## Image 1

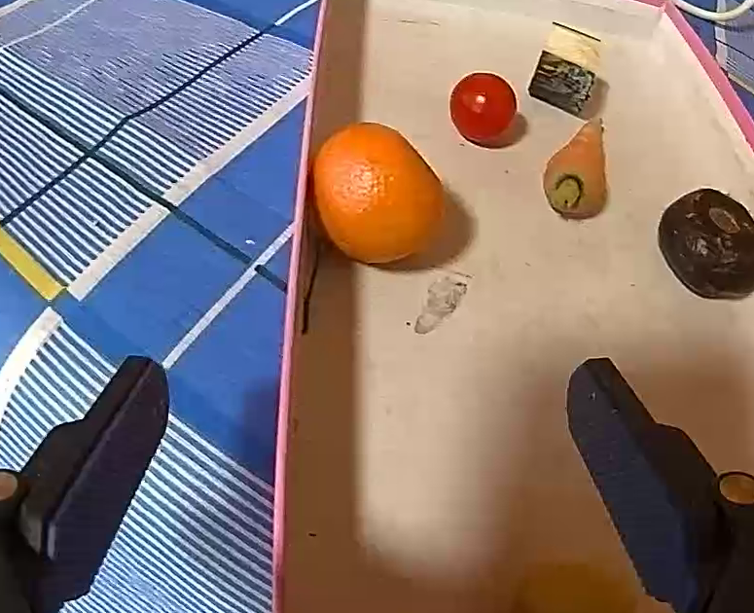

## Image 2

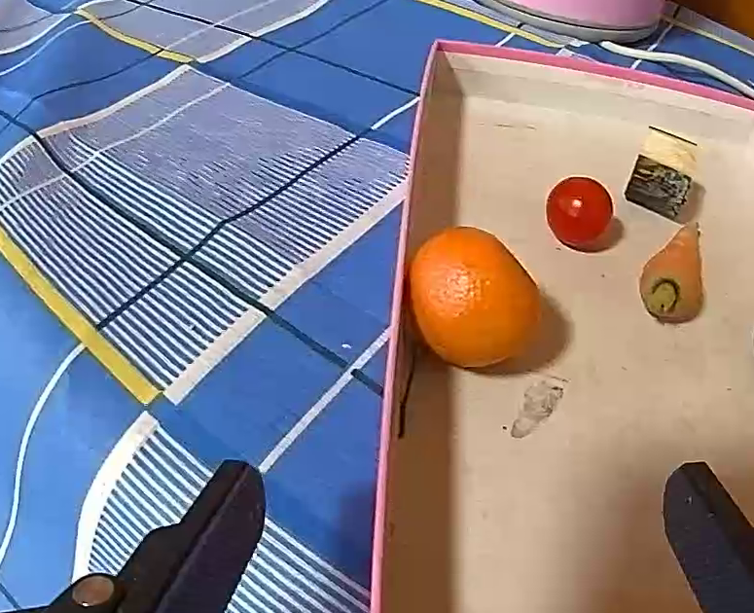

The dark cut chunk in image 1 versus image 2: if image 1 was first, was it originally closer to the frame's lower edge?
no
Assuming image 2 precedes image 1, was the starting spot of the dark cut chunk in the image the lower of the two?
yes
